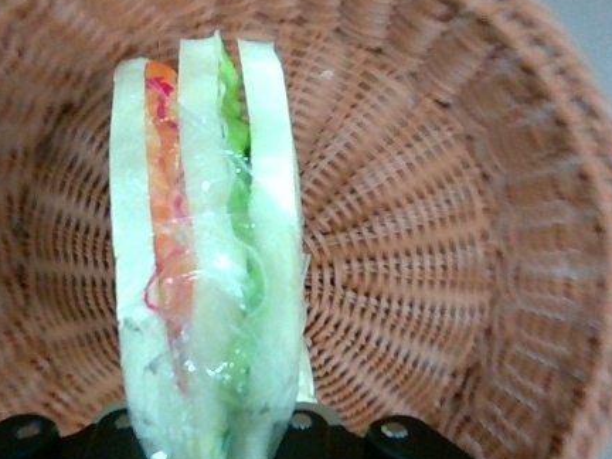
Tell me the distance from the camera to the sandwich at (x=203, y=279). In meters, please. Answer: Approximately 0.113 m.
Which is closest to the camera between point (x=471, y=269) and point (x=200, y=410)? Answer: Closer: point (x=200, y=410)
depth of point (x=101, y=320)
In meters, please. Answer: 0.253 m.
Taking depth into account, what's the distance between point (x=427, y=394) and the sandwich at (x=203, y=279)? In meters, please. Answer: approx 0.176 m
